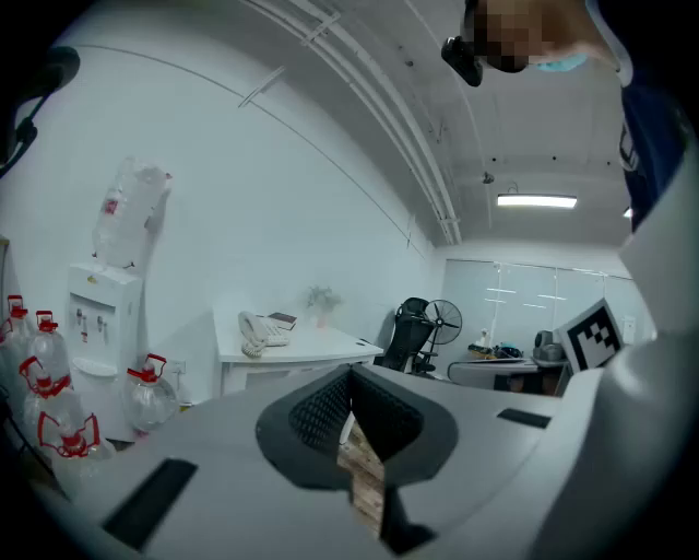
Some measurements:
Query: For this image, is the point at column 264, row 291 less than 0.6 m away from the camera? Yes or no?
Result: no
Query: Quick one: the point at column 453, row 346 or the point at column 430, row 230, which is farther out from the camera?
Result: The point at column 430, row 230 is deeper.
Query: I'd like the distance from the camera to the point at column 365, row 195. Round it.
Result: Roughly 1.7 m from the viewpoint.
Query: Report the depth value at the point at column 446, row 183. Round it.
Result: About 2.4 m from the camera.
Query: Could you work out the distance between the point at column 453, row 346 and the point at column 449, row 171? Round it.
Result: Around 3.2 m, point to point.
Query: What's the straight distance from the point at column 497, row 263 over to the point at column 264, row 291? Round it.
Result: They're about 3.9 m apart.
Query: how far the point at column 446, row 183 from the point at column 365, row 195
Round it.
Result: approx 1.8 m
